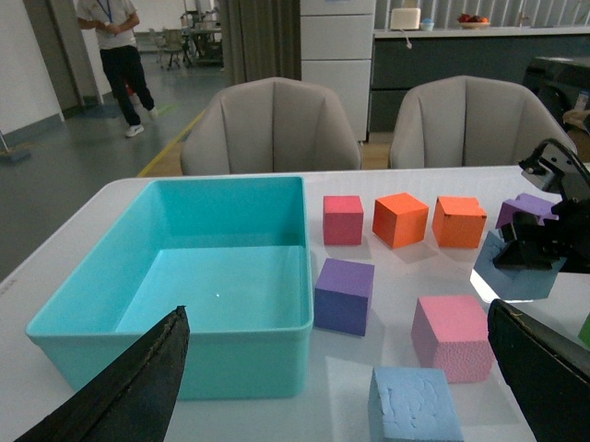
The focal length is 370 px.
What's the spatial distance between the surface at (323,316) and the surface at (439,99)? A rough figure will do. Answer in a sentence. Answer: Measured point to point, the surface at (323,316) and the surface at (439,99) are 880 mm apart.
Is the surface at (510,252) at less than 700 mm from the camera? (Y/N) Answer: Y
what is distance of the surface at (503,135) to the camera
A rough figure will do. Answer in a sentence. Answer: The surface at (503,135) appears at a camera distance of 1040 mm.
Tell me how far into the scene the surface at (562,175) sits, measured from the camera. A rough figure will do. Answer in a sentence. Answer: Measured from the camera, the surface at (562,175) is 364 mm away.
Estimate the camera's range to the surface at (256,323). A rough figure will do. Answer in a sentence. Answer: The distance between the lens and the surface at (256,323) is 440 mm.
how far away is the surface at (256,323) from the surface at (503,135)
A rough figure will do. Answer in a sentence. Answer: The segment joining the surface at (503,135) and the surface at (256,323) has a length of 954 mm.
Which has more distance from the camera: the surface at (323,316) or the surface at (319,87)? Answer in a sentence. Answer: For the surface at (319,87) versus the surface at (323,316), the deeper object is the surface at (319,87).
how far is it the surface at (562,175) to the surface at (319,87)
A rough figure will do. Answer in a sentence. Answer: The surface at (562,175) and the surface at (319,87) sit about 787 mm from each other.
